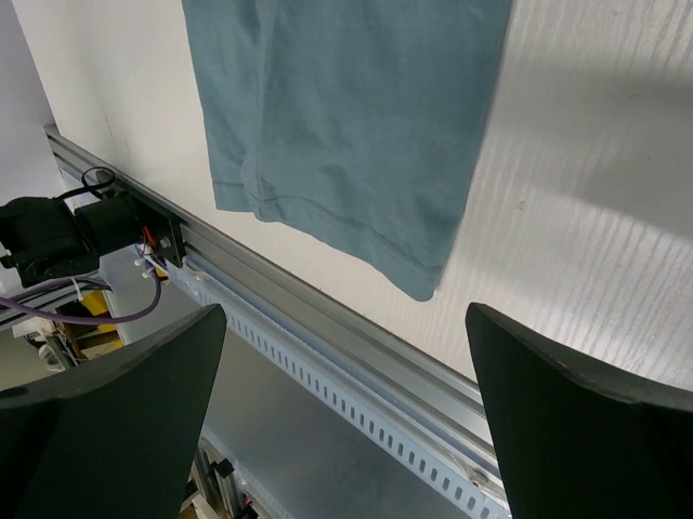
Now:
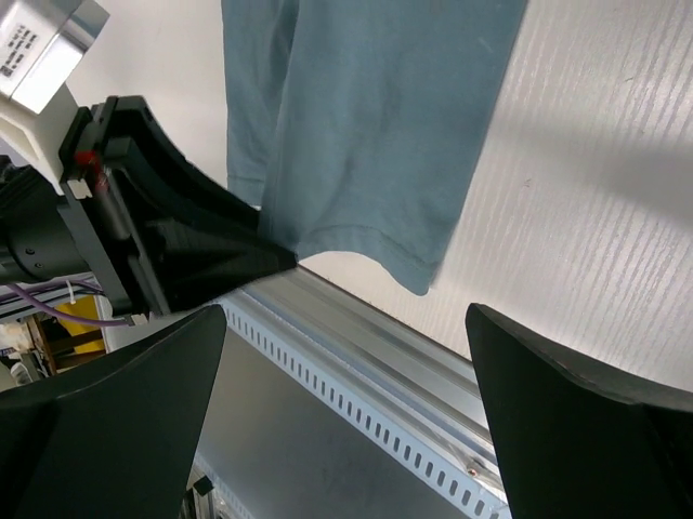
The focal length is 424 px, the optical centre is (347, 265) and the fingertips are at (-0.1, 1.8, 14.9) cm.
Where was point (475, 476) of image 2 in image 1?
[479, 487]
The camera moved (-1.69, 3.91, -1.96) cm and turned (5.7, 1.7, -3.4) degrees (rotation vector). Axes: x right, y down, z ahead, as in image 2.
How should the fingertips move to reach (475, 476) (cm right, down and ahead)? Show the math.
Same point in image 1: (479, 487)
Lens distortion: small
Corrected for the turn = (479, 487) rotated by (-5.7, -1.7, 3.4) degrees = (458, 549)
Disparity in y = 549 - 476 = 73 px
Pixels from centre = 549 - 265 = 284 px
Depth = (focal length * move down - pixels from centre * move ahead) / disparity = (424 * 3.91 - 284 * (-1.96)) / 73 = (1657.84 - (-556.64)) / 73 = 2214.48 / 73 = 30.3 cm
Right of the camera ~ 9.3 cm
Down from the camera ~ 15.2 cm
From the fingertips = (right, down, depth) - fingertips = (9.3, 15.2, 30.3) - (-0.1, 1.8, 14.9) = (9.4, 13.4, 15.4) cm
Between the fingers? no
